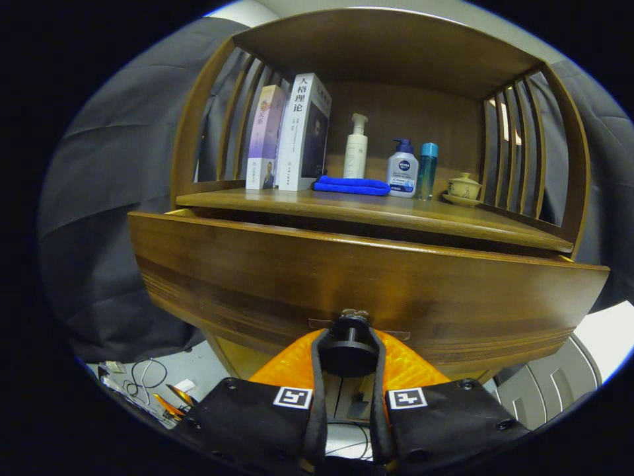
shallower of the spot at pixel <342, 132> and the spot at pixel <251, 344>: the spot at pixel <251, 344>
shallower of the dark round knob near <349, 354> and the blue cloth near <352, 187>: the dark round knob
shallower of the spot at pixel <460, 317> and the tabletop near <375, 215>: the spot at pixel <460, 317>
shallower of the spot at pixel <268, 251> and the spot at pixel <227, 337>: the spot at pixel <268, 251>
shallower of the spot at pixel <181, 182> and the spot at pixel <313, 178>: the spot at pixel <181, 182>
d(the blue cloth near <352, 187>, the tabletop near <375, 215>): 0.187 m
